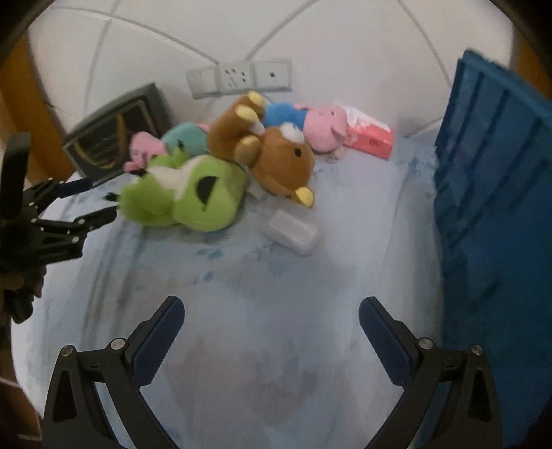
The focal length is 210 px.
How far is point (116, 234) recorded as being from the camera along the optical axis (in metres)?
0.334

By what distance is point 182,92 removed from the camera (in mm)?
436

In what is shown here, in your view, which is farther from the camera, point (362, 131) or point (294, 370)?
point (362, 131)

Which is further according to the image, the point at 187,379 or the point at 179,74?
the point at 179,74

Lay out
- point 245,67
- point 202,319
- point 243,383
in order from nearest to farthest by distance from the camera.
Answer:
point 243,383
point 202,319
point 245,67

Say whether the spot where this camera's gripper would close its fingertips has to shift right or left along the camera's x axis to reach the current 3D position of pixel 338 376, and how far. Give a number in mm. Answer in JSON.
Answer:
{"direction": "right", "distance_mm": 76}

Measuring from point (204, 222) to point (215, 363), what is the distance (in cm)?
18.4

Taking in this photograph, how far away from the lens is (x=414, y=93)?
0.341m

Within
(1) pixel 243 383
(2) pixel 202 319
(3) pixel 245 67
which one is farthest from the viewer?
(3) pixel 245 67

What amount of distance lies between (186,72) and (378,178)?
514 mm

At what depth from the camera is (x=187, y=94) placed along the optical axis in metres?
0.443

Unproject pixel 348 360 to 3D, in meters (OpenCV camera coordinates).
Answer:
(0.091, 0.148, 0.208)

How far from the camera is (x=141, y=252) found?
0.309 metres

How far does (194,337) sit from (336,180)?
34.1cm

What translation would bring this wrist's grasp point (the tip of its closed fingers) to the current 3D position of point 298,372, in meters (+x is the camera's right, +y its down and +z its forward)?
(0.029, 0.121, 0.078)

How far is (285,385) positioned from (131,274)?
0.917 feet

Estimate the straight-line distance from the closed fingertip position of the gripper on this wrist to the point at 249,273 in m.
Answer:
0.156

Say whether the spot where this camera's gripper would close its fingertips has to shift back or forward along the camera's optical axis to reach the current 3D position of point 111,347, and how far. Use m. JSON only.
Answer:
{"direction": "back", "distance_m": 0.071}

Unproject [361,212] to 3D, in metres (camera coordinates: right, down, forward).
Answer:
(0.145, -0.037, 0.324)

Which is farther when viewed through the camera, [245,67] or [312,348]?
[245,67]

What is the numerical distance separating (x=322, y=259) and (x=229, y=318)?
145 mm

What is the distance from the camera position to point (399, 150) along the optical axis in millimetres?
418

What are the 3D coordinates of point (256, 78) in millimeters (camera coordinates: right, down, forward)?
(-37, -364, 399)

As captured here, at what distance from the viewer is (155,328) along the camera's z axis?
7.6 cm

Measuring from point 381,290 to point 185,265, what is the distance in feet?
0.910

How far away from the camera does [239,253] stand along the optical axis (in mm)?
299

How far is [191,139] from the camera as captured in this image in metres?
0.358
